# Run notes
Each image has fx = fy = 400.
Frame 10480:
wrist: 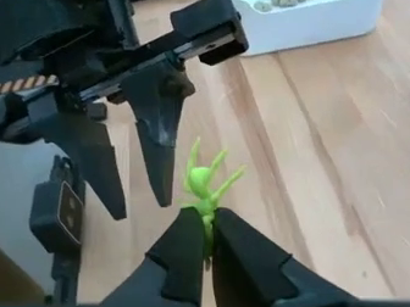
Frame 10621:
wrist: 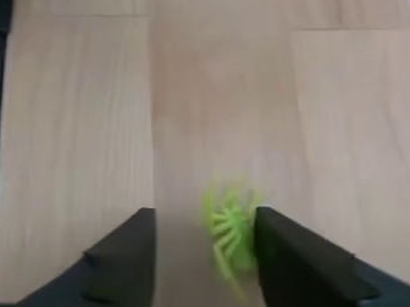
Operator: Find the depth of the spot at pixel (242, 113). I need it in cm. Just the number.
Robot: 13.0
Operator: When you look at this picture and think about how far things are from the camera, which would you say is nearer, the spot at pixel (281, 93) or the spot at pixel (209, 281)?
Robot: spot at pixel (209, 281)
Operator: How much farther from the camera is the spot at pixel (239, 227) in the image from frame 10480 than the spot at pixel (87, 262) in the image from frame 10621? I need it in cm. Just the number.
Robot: 2.1
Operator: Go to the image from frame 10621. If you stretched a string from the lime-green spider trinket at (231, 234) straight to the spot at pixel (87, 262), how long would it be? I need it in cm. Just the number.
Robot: 5.3
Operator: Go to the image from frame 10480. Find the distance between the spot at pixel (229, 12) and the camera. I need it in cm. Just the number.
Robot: 21.5
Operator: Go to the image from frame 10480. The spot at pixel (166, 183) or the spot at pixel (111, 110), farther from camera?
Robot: spot at pixel (111, 110)
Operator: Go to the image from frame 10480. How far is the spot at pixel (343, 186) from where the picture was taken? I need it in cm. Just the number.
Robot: 36.5
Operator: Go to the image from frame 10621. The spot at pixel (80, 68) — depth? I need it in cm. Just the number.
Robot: 12.5
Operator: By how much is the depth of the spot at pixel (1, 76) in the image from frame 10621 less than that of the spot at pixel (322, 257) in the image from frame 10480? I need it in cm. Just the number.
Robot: 20.4
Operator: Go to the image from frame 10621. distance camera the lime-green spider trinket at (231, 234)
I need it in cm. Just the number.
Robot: 11.6
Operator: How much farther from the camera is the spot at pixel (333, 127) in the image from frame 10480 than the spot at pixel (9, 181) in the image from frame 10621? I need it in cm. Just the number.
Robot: 29.6
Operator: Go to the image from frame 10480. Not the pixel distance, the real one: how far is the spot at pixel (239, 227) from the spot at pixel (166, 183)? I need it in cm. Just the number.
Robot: 15.8
